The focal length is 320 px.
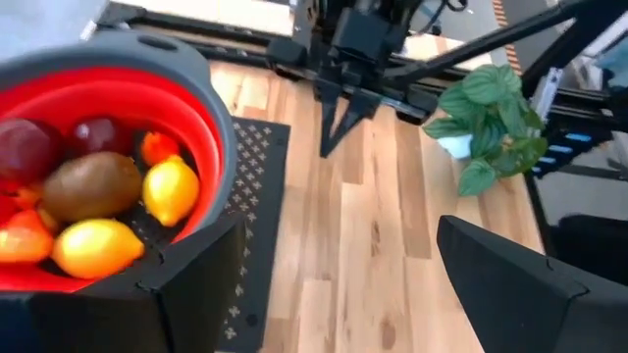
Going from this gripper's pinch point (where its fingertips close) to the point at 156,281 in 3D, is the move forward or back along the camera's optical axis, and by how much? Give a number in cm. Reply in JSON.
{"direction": "back", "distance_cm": 4.7}

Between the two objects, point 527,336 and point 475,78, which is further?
point 475,78

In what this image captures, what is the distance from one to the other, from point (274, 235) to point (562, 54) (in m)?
0.549

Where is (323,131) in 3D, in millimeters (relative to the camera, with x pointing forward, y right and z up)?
(341, 8, 50)

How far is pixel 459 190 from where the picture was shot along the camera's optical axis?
17.87 inches

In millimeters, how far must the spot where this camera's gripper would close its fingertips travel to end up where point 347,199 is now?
360

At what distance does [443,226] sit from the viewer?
104 mm

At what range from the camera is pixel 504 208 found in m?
0.508

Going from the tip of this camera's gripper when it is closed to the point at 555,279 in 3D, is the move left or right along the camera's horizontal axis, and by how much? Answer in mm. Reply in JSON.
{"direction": "right", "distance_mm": 38}

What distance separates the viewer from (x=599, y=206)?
555 mm

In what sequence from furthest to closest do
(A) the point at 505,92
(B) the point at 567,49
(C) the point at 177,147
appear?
1. (B) the point at 567,49
2. (A) the point at 505,92
3. (C) the point at 177,147

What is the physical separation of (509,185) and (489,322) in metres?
0.531

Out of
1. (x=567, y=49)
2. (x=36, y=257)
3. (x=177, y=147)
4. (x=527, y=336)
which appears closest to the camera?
(x=527, y=336)

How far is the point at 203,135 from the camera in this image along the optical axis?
26.0 centimetres

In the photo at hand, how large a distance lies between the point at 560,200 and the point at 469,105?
0.887 ft

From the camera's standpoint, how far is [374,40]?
0.280 metres

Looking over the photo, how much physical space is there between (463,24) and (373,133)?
1.343ft

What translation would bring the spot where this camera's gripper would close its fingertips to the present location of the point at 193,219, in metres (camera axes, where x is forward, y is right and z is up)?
(0.128, -0.102, -0.011)

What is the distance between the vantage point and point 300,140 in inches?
19.72

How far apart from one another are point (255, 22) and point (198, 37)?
11.7 cm

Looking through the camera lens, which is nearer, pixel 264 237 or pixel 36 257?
pixel 36 257

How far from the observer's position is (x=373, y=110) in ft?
1.110

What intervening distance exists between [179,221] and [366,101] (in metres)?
0.210

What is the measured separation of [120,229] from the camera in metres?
0.228

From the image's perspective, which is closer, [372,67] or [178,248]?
[178,248]

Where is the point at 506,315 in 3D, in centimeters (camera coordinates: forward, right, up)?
(7.5, 4.5, -3.2)

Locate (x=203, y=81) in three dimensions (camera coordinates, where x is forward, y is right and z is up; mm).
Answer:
(248, -88, 76)
